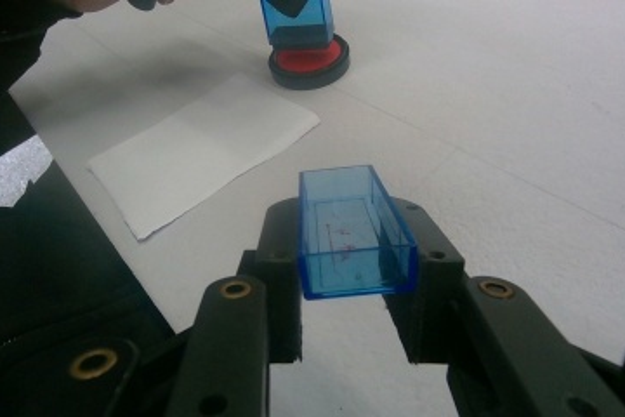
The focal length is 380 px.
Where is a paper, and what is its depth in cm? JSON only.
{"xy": [167, 169], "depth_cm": 27.8}
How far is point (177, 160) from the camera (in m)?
0.281
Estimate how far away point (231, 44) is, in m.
0.371
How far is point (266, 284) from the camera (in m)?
0.078
